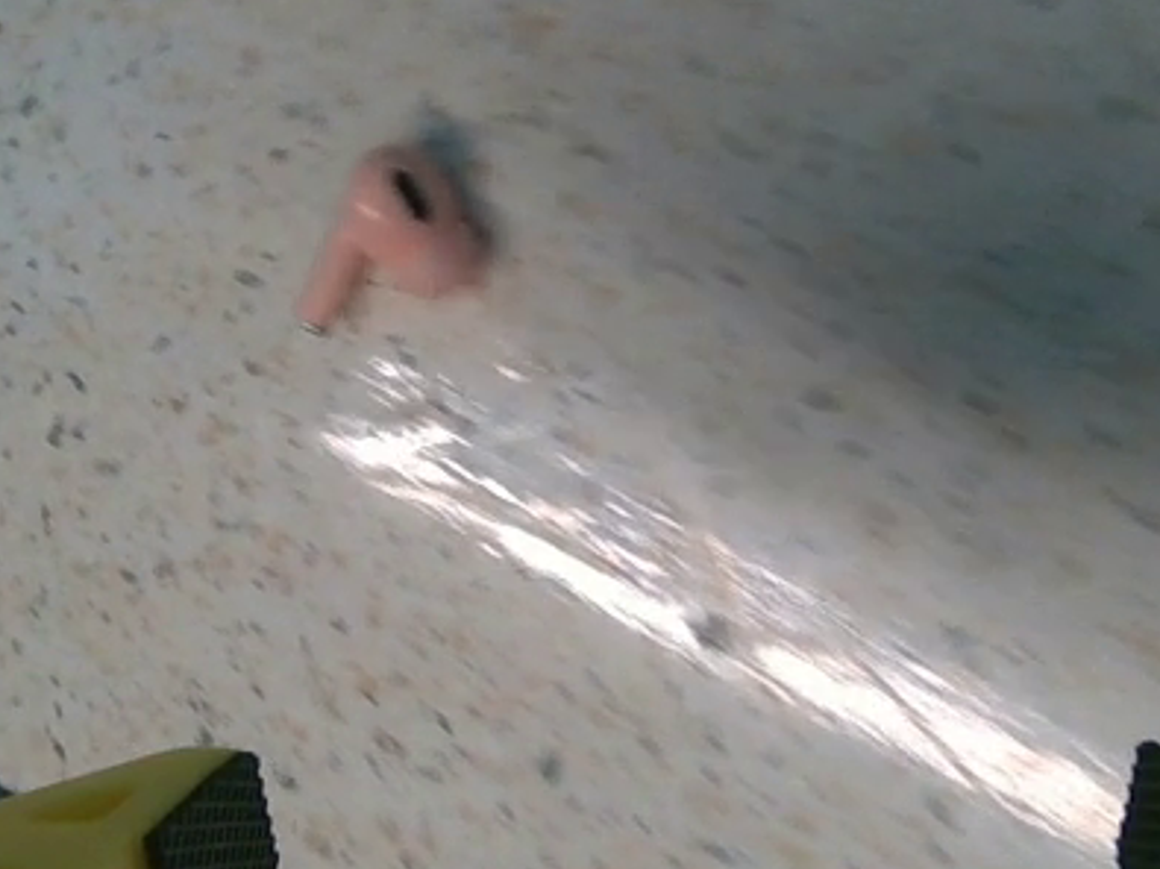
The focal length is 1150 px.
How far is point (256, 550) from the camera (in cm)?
18.5
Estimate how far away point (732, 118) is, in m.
0.15
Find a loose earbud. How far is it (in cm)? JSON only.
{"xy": [400, 230], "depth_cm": 15.6}
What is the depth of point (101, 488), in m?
0.19
